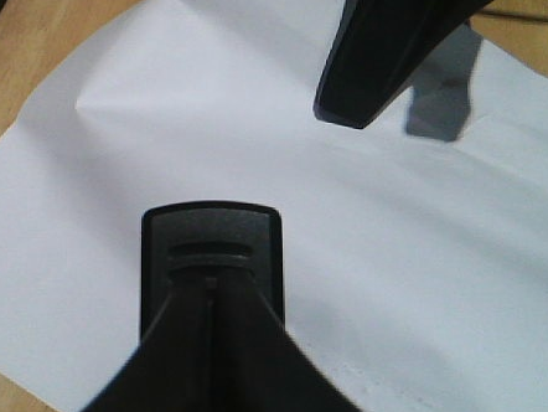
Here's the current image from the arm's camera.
Q1. Who's closer to the camera, the paper near <201, 102> or the spot at <268, 320>? Use a full sentence.
A1. Of the spot at <268, 320> and the paper near <201, 102>, the one nearer the lens is the spot at <268, 320>.

Q2. Find the depth of the spot at <332, 29>. Use a full sentence.
A2. Relative to the camera, the spot at <332, 29> sits at a depth of 29.0 cm.

Q3. Please report the distance between the lens and the spot at <196, 406>. Use a full sentence.
A3. The distance between the lens and the spot at <196, 406> is 7.3 cm.

Q4. distance camera the spot at <34, 242>
Use a full sentence.
A4. Relative to the camera, the spot at <34, 242> sits at a depth of 24.8 cm.

Q5. Let me know the depth of the spot at <213, 55>. Use a full sentence.
A5. In this image, the depth of the spot at <213, 55> is roughly 29.0 cm.

Q6. For this image, determine the depth of the spot at <61, 410>. Use a full sentence.
A6. Seen from the camera, the spot at <61, 410> lies at a depth of 22.0 cm.

